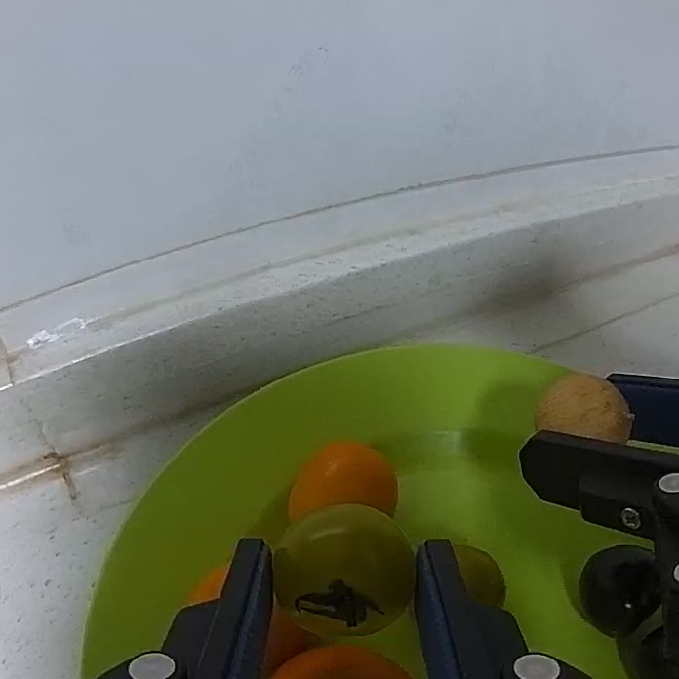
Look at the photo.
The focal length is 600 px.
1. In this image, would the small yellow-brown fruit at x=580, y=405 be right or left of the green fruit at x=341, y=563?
right
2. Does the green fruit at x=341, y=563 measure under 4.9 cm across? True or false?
true
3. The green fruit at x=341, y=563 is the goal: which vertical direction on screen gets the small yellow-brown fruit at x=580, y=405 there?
down
